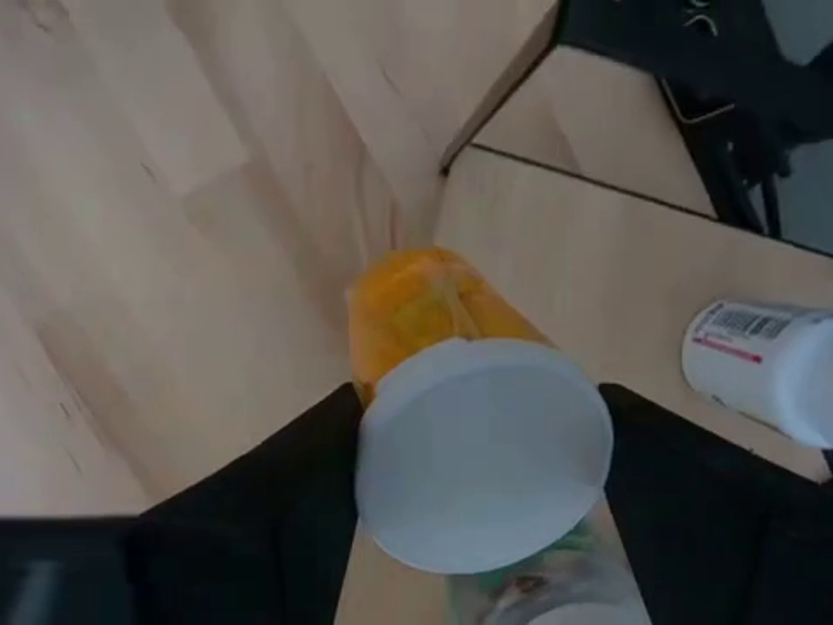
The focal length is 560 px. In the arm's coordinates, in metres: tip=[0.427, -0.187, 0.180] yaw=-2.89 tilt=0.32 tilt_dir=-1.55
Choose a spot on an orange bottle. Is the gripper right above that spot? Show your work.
Orange bottle: at (439, 334)
Spot straight below the gripper: (487, 415)
Offset right in the picture ≈ -0.010 m
Offset up in the picture ≈ 0.017 m
Picture right, in the arm's axes = (cos(yaw), sin(yaw)) = (cos(-2.89), sin(-2.89)) = (-0.969, -0.249)
Picture up, in the arm's axes = (-sin(yaw), cos(yaw)) = (0.249, -0.969)
Move = offset right × picture right + offset up × picture up = -0.010 × (-0.969, -0.249) + 0.017 × (0.249, -0.969) = (0.014, -0.014) m
New position = tip + move = (0.427, -0.187) + (0.014, -0.014) = (0.441, -0.201) m
Length of the move = √(0.014² + (-0.014)²) = 0.01980 m
Lined up (within 0.02 m)? 0.01980 < 0.02, so yes
